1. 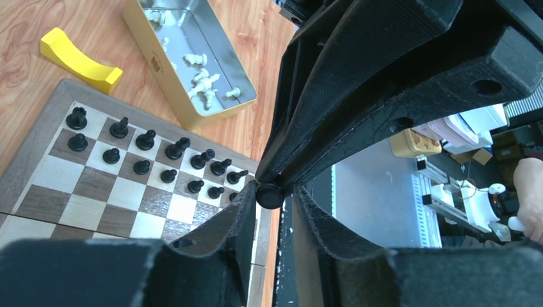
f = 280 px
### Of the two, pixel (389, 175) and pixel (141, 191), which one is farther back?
pixel (389, 175)

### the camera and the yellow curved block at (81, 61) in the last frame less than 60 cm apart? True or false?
True.

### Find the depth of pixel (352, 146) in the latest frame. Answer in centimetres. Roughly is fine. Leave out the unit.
13

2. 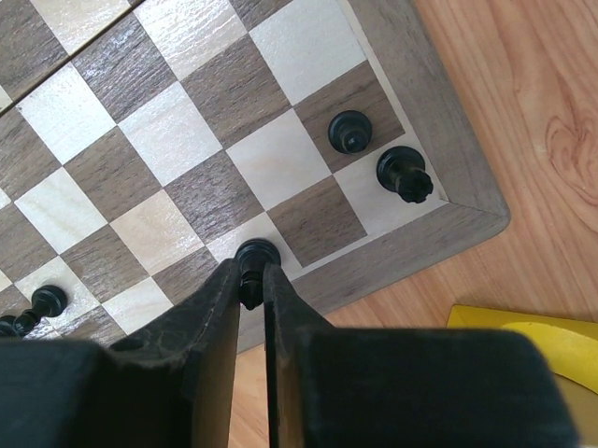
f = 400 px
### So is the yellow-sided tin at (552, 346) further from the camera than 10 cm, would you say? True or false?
True.

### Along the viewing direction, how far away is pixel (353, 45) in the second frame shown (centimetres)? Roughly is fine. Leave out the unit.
14

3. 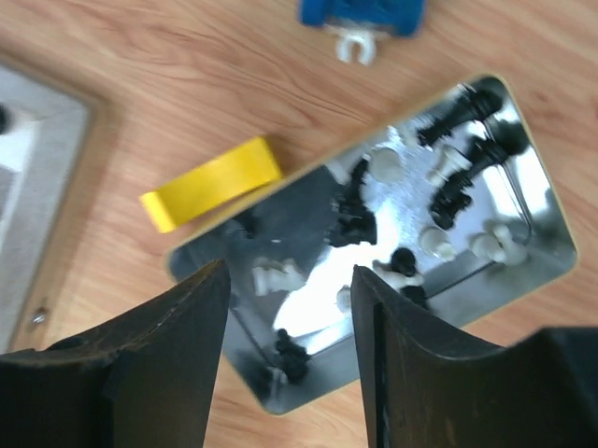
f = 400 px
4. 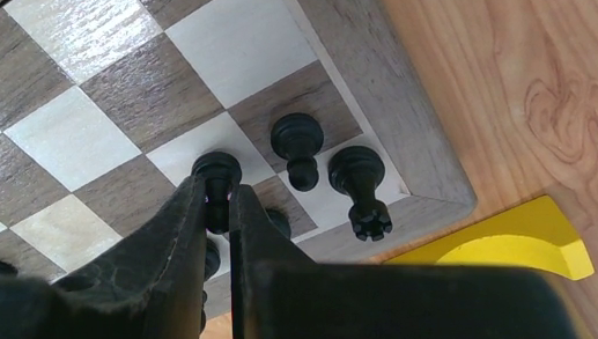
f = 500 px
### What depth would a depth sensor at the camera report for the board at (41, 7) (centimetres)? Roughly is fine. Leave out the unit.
12

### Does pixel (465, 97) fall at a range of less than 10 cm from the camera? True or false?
False.

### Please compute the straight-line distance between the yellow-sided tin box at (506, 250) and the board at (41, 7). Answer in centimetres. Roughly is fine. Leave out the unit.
20

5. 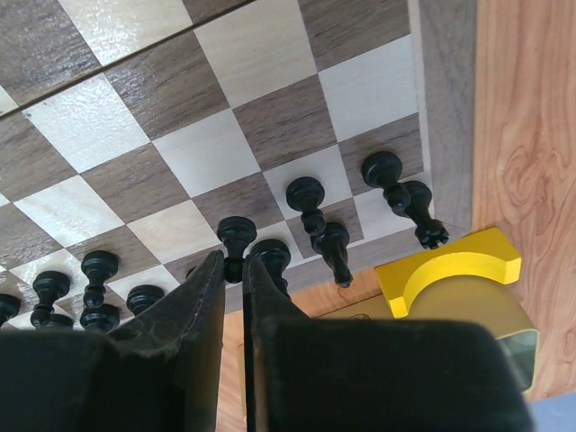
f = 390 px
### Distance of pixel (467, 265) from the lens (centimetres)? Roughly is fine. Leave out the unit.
25

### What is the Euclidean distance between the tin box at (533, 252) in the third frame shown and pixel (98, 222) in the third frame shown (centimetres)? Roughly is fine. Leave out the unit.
26

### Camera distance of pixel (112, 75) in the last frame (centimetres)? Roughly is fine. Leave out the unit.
11

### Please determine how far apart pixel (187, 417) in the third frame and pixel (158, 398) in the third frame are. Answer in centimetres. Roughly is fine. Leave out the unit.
2

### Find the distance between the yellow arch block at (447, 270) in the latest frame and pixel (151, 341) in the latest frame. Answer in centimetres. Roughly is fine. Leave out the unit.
22

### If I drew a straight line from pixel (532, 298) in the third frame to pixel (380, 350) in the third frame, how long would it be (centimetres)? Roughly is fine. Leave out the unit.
21

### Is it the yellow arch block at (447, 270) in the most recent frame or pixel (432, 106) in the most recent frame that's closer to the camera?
pixel (432, 106) in the most recent frame

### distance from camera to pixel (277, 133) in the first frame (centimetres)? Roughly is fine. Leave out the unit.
15

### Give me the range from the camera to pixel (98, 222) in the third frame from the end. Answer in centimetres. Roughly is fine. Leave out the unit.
25

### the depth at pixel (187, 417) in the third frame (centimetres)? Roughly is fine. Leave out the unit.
10

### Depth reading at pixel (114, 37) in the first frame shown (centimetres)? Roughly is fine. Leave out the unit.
36

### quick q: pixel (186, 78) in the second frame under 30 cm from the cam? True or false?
True.

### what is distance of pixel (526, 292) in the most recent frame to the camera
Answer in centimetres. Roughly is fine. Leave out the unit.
30

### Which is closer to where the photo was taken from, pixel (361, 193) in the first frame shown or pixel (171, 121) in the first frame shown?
pixel (171, 121) in the first frame shown

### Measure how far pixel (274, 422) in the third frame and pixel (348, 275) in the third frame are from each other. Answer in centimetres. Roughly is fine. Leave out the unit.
12

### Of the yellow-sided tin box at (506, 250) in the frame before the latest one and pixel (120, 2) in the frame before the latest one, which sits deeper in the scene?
yellow-sided tin box at (506, 250) in the frame before the latest one

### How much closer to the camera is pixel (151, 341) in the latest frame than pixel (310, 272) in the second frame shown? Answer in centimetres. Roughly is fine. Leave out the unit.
11

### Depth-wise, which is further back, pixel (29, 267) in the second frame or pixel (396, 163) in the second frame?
pixel (29, 267) in the second frame

